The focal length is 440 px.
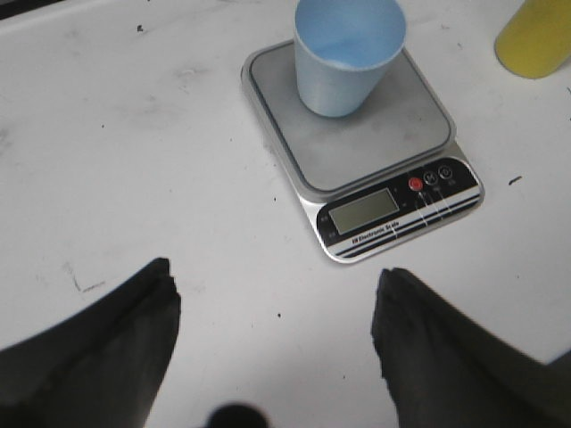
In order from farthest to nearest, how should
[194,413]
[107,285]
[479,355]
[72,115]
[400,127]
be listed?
[72,115] > [400,127] > [107,285] > [194,413] > [479,355]

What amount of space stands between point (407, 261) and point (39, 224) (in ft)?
0.972

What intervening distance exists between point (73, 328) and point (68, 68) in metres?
0.386

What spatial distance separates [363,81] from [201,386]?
0.243 metres

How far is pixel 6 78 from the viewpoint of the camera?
1.293 ft

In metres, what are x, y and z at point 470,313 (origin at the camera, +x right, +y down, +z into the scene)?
(0.145, 0.094, 0.347)

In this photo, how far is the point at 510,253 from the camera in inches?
14.40

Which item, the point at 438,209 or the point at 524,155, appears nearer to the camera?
the point at 438,209

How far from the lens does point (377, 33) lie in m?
0.315

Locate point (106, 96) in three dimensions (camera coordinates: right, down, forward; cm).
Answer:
(-16.1, -8.7, 39.4)

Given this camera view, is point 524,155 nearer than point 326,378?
No

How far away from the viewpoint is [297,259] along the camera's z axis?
1.157 ft

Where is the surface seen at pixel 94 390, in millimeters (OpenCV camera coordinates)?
(-32, 33, 74)

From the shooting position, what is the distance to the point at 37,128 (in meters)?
0.379

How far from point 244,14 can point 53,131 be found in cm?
20.9

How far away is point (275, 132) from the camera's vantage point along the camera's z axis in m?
0.350

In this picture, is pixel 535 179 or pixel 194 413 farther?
pixel 535 179

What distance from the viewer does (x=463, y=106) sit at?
415 millimetres

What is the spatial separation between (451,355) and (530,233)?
34.1 cm

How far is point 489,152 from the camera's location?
399 mm

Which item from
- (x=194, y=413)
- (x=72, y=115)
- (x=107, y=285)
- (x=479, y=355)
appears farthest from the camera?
(x=72, y=115)

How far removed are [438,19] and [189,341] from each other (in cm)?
38.7

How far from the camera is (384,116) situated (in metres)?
0.362
